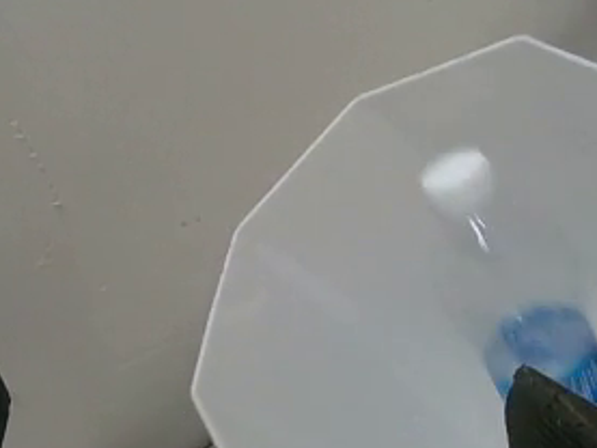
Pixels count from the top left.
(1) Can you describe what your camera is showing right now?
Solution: A white, many-sided open bin with a blue object and a small shiny white patch inside it stands against a plain greyish-beige surface, with dark gripper tips at the lower edges.
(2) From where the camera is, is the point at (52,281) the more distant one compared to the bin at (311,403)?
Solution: Yes
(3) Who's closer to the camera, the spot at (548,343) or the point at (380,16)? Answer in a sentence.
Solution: It's the spot at (548,343).
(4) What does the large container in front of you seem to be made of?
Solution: It seems to be made of smooth plastic.
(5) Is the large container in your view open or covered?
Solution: Open at the top
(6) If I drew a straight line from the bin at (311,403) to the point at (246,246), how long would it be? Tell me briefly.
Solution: approx 0.082 meters
